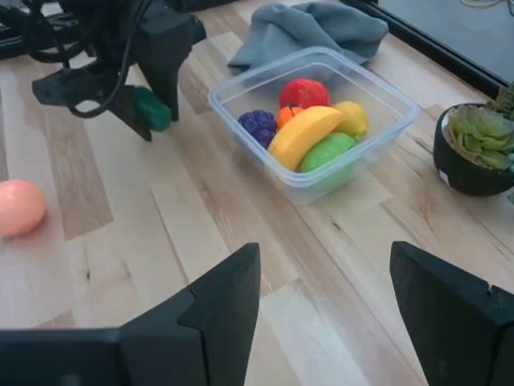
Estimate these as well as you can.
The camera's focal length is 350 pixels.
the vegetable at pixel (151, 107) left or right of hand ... left
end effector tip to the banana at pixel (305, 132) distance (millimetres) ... 237
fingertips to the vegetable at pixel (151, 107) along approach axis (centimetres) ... 29
